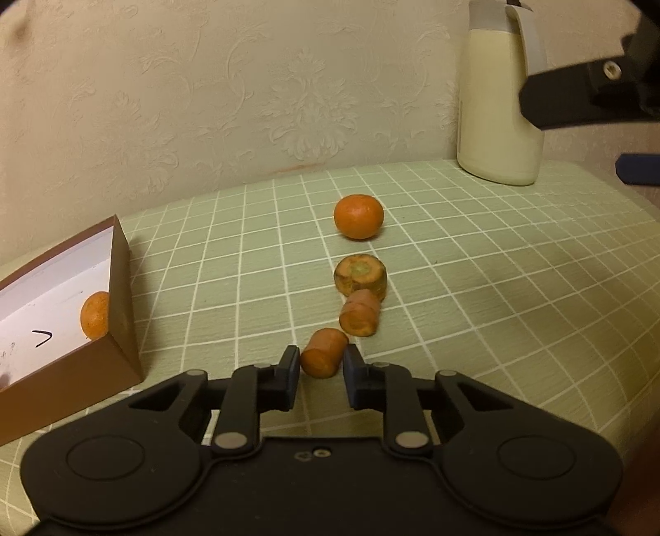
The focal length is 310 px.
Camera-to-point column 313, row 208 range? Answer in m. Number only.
0.33
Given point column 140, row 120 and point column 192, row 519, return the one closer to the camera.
point column 192, row 519
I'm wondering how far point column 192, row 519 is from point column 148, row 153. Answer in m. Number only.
0.46
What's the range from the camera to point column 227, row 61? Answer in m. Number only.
0.32
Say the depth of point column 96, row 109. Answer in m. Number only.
0.30
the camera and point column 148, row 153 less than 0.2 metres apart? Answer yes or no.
No
